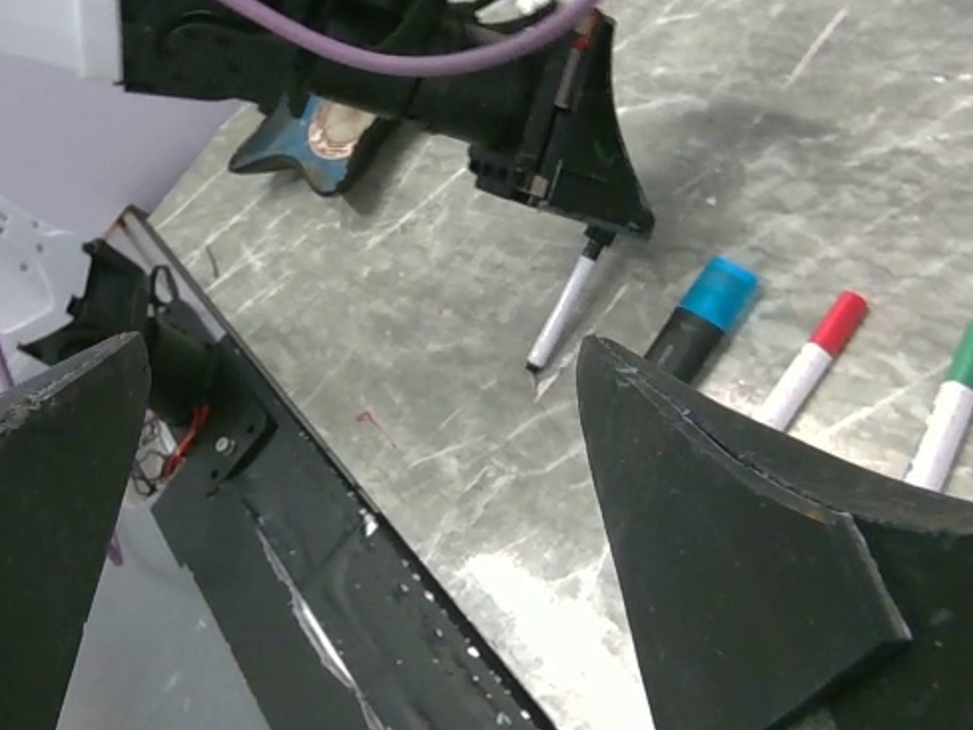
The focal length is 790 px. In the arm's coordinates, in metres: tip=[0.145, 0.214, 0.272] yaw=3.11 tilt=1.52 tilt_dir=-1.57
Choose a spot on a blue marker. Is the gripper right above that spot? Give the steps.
Blue marker: at (714, 304)
Spot straight below the gripper: (760, 614)
Offset right in the image ≈ 0.020 m (measured in the arm's xy plane; from this camera angle, the point appears left of the landing spot)
Offset up in the image ≈ 0.138 m
Image right, in the arm's axes = (cos(yaw), sin(yaw)) = (cos(3.11), sin(3.11)) = (-1.000, 0.032)
Image up, in the arm's axes = (-sin(yaw), cos(yaw)) = (-0.032, -1.000)
Move = offset right × image right + offset up × image up = 0.020 × (-1.000, 0.032) + 0.138 × (-0.032, -1.000) = (-0.024, -0.137) m
Target = tip + move = (0.145, 0.214) + (-0.024, -0.137) = (0.121, 0.077) m
Length of the move = √((-0.024)² + (-0.137)²) = 0.139 m
Lined up (within 0.02 m)? 0.139 ≥ 0.02, so no
